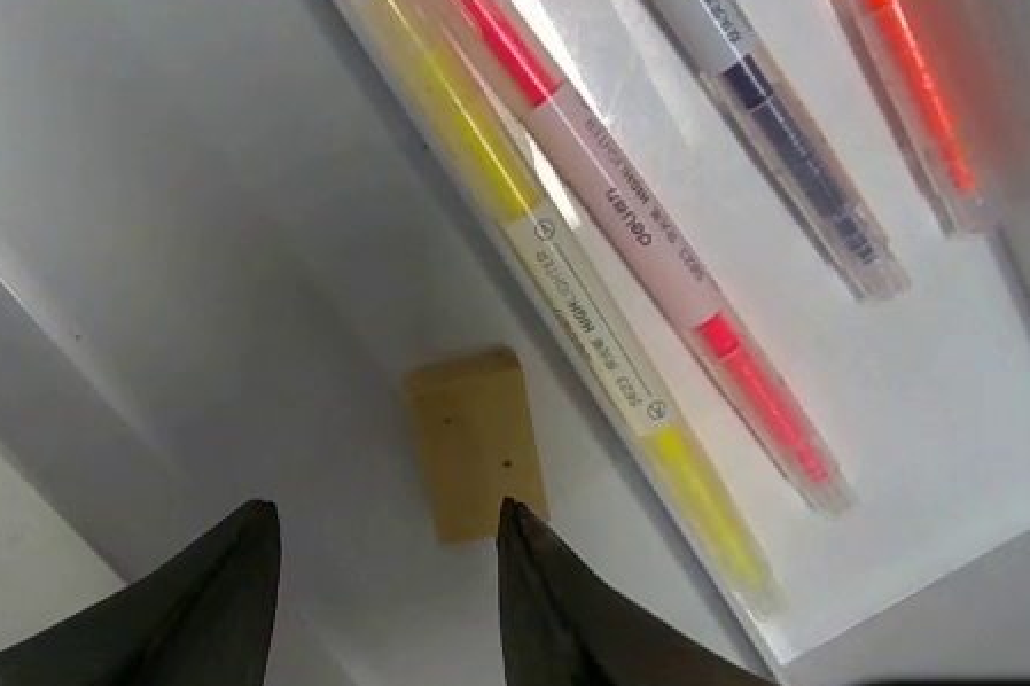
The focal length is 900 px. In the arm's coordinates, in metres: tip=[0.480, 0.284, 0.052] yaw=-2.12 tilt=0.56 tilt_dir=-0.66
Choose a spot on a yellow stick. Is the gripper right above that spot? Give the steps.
Yellow stick: at (482, 145)
Going straight down, the gripper lands at: (382, 458)
Gap right in the image ≈ 0.016 m
Gap up in the image ≈ 0.059 m
Image right, in the arm's axes = (cos(yaw), sin(yaw)) = (cos(-2.12), sin(-2.12)) = (-0.522, -0.853)
Image up, in the arm's axes = (-sin(yaw), cos(yaw)) = (0.853, -0.522)
Move = gap right * image right + gap up * image up = 0.016 * (-0.522, -0.853) + 0.059 * (0.853, -0.522) = (0.042, -0.044) m
New position = tip + move = (0.480, 0.284) + (0.042, -0.044) = (0.522, 0.240) m
Distance to move = sqrt(0.042^2 + (-0.044)^2) = 0.061 m
Lined up (within 0.02 m)? 0.061 >= 0.02, so no
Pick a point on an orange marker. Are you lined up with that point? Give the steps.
Orange marker: at (893, 42)
Going straight down, the gripper lands at: (382, 458)
Gap right in the image ≈ 0.085 m
Gap up in the image ≈ 0.077 m
Image right, in the arm's axes = (cos(yaw), sin(yaw)) = (cos(-2.12), sin(-2.12)) = (-0.522, -0.853)
Image up, in the arm's axes = (-sin(yaw), cos(yaw)) = (0.853, -0.522)
Move = gap right * image right + gap up * image up = 0.085 * (-0.522, -0.853) + 0.077 * (0.853, -0.522) = (0.021, -0.113) m
New position = tip + move = (0.480, 0.284) + (0.021, -0.113) = (0.501, 0.171) m
Distance to move = sqrt(0.021^2 + (-0.113)^2) = 0.115 m
Lined up (within 0.02 m)? 0.115 >= 0.02, so no
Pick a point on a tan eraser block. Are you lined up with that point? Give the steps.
Tan eraser block: at (473, 446)
Going straight down, the gripper lands at: (382, 458)
Gap right in the image ≈ 0.017 m
Gap up in the image ≈ 0.007 m
Image right, in the arm's axes = (cos(yaw), sin(yaw)) = (cos(-2.12), sin(-2.12)) = (-0.522, -0.853)
Image up, in the arm's axes = (-sin(yaw), cos(yaw)) = (0.853, -0.522)
Move = gap right * image right + gap up * image up = 0.017 * (-0.522, -0.853) + 0.007 * (0.853, -0.522) = (-0.003, -0.018) m
New position = tip + move = (0.480, 0.284) + (-0.003, -0.018) = (0.477, 0.266) m
Distance to move = sqrt((-0.003)^2 + (-0.018)^2) = 0.018 m
Lined up (within 0.02 m)? 0.018 < 0.02, so yes
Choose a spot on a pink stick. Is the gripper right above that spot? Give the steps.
Pink stick: at (620, 203)
Going straight down, the gripper lands at: (382, 458)
Gap right in the image ≈ 0.041 m
Gap up in the image ≈ 0.050 m
Image right, in the arm's axes = (cos(yaw), sin(yaw)) = (cos(-2.12), sin(-2.12)) = (-0.522, -0.853)
Image up, in the arm's axes = (-sin(yaw), cos(yaw)) = (0.853, -0.522)
Move = gap right * image right + gap up * image up = 0.041 * (-0.522, -0.853) + 0.050 * (0.853, -0.522) = (0.021, -0.061) m
New position = tip + move = (0.480, 0.284) + (0.021, -0.061) = (0.501, 0.223) m
Distance to move = sqrt(0.021^2 + (-0.061)^2) = 0.065 m
Lined up (within 0.02 m)? 0.065 >= 0.02, so no
